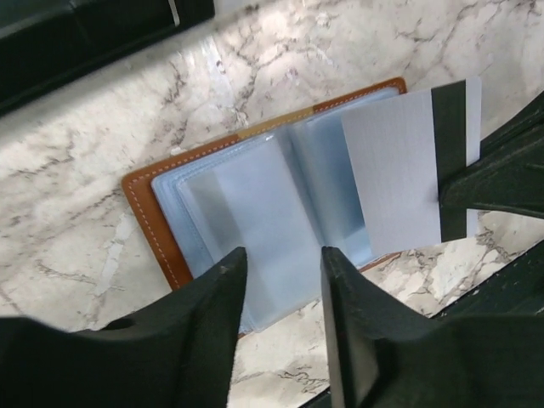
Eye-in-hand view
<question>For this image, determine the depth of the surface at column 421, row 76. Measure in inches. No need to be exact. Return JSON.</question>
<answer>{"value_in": 9}</answer>
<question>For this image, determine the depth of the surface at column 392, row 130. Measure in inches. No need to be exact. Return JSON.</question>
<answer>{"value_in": 6}</answer>
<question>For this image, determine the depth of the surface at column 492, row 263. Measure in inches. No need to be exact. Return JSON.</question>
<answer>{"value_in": 11}</answer>
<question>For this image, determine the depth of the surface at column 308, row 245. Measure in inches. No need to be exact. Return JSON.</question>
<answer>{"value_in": 8}</answer>
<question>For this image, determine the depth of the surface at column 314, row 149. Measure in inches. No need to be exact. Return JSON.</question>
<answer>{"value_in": 8}</answer>
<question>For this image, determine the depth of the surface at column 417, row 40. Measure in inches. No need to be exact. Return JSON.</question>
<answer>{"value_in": 8}</answer>
